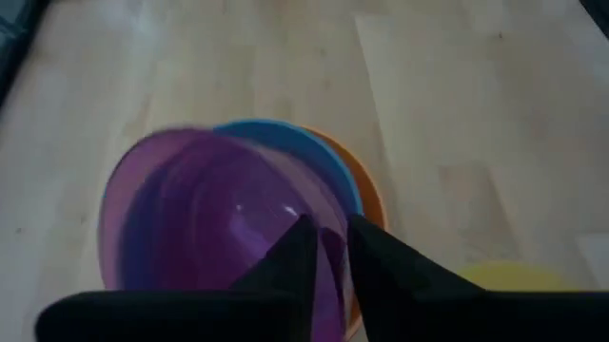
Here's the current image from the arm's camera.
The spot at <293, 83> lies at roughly 14 inches from the camera.
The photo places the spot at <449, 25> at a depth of 14 inches.
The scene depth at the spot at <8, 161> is 14 inches.
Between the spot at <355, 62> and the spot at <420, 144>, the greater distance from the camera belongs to the spot at <355, 62>.
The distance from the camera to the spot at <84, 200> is 13 inches.
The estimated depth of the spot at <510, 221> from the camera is 10 inches.
